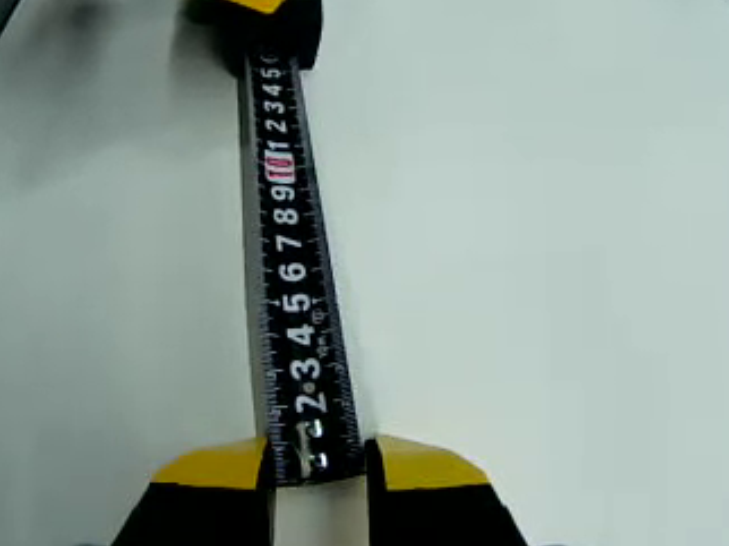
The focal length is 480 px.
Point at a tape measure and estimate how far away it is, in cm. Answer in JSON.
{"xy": [315, 440], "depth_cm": 11.2}
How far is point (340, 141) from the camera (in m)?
0.183
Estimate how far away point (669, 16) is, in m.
0.244
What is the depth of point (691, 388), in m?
0.125
